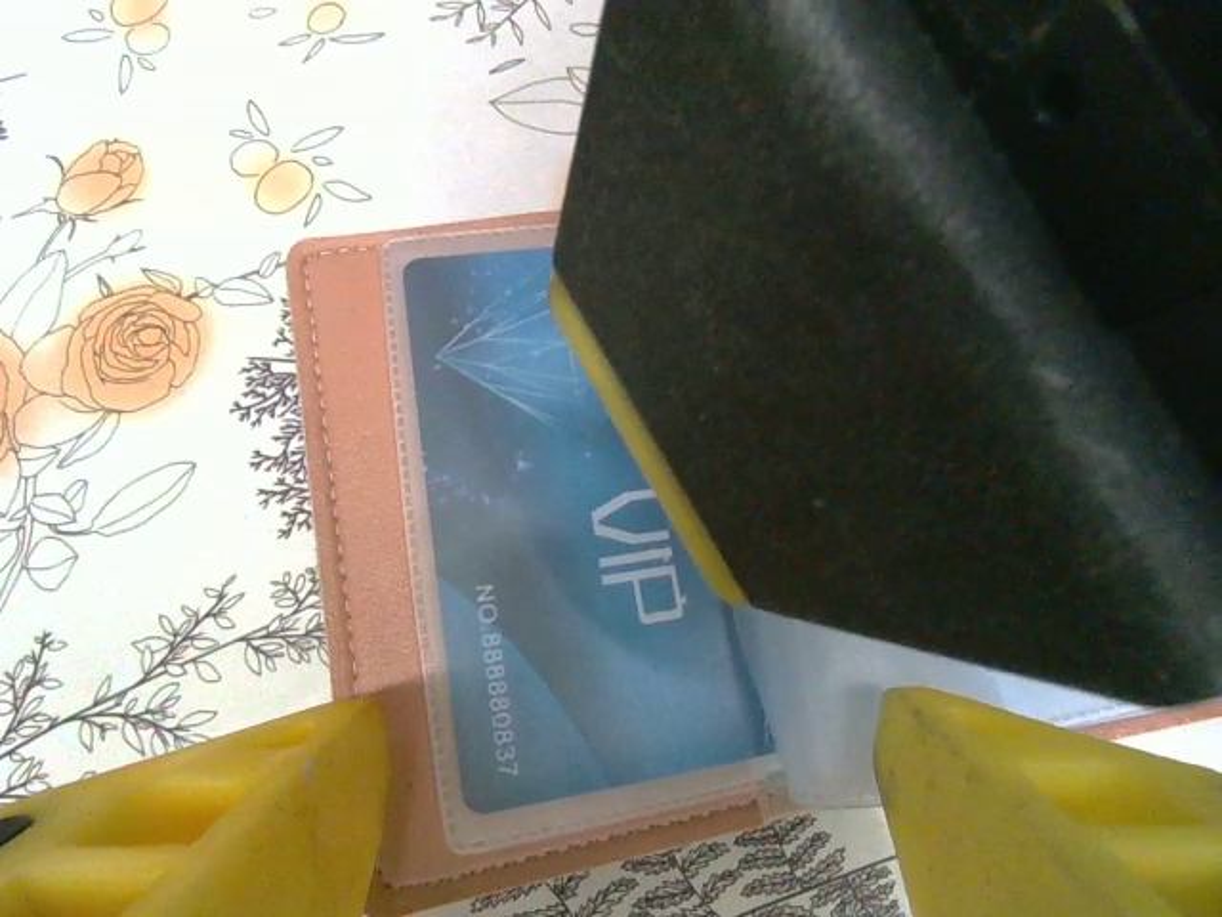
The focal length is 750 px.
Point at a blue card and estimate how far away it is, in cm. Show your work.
Location: (596, 667)
Endpoints: (512, 251), (620, 785)
Apparent size = sqrt((620 - 512)^2 + (785 - 251)^2) = 545 px
Actual size: about 8.5 cm
Distance = focal length * actual size / apparent size = 750 * 8.5 / 545 = 11.7 cm
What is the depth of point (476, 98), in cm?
15.4
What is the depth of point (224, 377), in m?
0.139
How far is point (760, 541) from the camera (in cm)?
6.3
